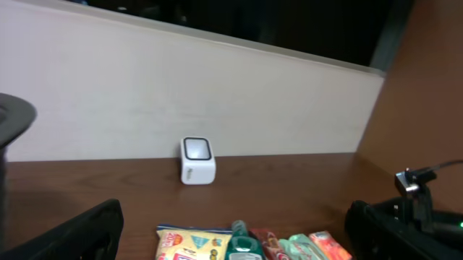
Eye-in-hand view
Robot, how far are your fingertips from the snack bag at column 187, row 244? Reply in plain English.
The snack bag at column 187, row 244 sits 33.3 cm from the gripper's fingertips.

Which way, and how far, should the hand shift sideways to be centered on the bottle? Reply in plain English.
The left/right displacement of the bottle relative to the tool tip is 2.1 cm right.

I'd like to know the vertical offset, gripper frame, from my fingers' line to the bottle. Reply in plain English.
According to the wrist camera, the bottle sits relative to the claw's center line at 30.4 cm down.

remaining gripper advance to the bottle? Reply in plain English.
Measured along the approach axis, the fingertips are short of the bottle by 21.4 cm.

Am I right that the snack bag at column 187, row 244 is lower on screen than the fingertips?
Yes.

